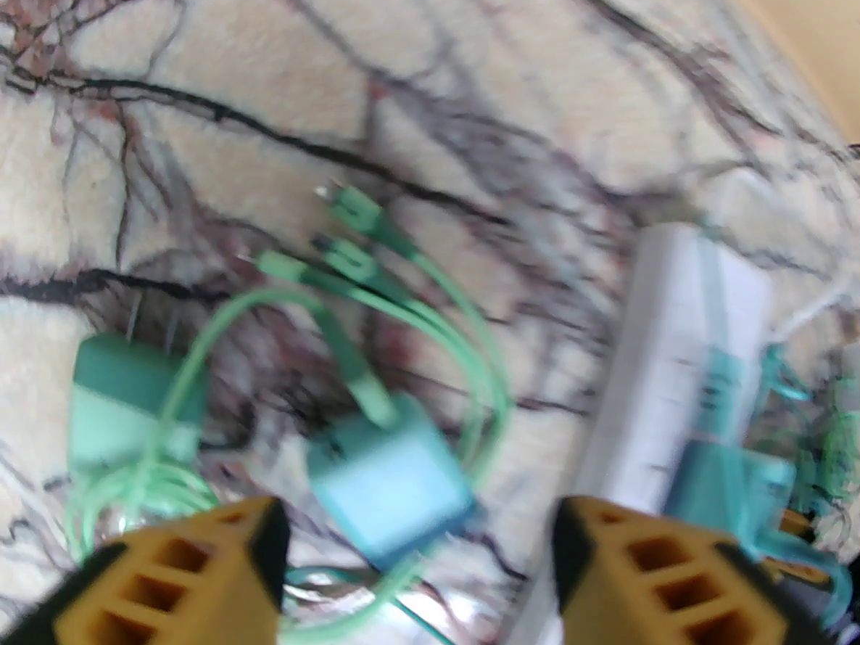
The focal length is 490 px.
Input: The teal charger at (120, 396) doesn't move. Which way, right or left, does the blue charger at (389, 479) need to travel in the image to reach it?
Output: left
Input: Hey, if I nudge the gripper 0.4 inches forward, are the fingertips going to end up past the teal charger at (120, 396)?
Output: no
